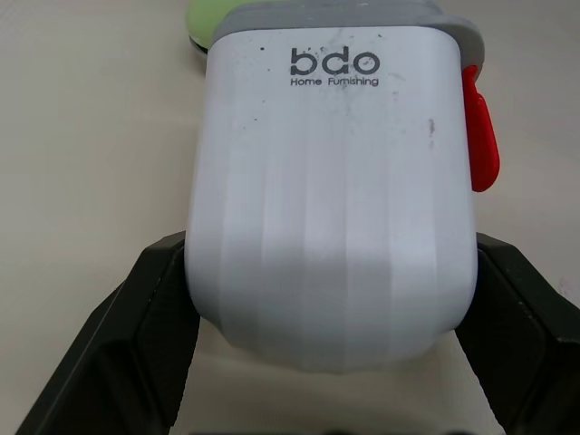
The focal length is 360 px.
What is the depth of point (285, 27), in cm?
8.0
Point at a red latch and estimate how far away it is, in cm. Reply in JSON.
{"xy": [484, 154], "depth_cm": 8.5}
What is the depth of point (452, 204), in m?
0.067
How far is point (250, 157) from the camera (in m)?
0.073
